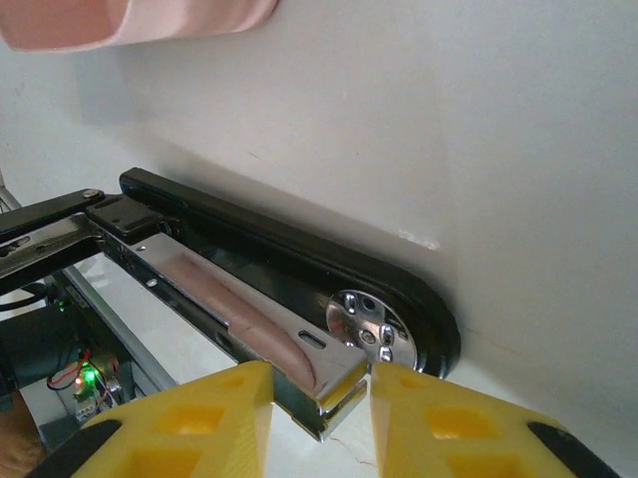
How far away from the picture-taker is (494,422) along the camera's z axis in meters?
0.064

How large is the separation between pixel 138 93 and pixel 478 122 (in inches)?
6.27

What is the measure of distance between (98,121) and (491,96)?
0.221 metres

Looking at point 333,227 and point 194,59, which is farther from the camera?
point 194,59

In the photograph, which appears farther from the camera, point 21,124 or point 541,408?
point 21,124

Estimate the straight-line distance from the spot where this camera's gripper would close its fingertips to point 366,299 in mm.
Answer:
23

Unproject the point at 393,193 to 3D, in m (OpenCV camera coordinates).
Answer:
(0.019, -0.012, 0.100)

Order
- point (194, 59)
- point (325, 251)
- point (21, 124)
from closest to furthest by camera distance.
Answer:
point (325, 251) < point (194, 59) < point (21, 124)

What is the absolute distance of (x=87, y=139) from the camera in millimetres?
245

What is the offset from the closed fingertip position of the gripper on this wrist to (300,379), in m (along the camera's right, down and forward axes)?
(-0.005, -0.001, -0.003)

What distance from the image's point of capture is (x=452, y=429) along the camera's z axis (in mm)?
72

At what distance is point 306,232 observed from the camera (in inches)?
4.73

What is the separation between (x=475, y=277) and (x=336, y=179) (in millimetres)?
46

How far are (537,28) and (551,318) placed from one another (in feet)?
0.186

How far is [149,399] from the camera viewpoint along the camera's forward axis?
0.070 metres

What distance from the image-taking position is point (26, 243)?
154 millimetres

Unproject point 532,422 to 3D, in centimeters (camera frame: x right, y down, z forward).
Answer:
(3.5, 3.0, 6.3)

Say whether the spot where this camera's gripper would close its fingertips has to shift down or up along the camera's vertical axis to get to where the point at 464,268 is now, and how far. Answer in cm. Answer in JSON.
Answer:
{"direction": "up", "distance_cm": 2.7}

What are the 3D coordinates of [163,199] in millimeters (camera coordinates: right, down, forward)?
(-62, -16, 157)

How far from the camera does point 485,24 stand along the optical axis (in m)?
0.075

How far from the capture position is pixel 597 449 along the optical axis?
0.082m

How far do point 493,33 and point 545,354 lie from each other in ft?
0.220

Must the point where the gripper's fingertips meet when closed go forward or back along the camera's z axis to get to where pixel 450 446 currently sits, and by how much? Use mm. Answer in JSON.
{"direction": "back", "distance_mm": 36}

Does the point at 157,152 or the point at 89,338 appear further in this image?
the point at 89,338

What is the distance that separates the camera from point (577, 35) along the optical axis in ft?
0.217

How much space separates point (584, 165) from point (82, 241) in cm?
17.2

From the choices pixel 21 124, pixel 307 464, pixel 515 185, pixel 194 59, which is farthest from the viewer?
pixel 21 124
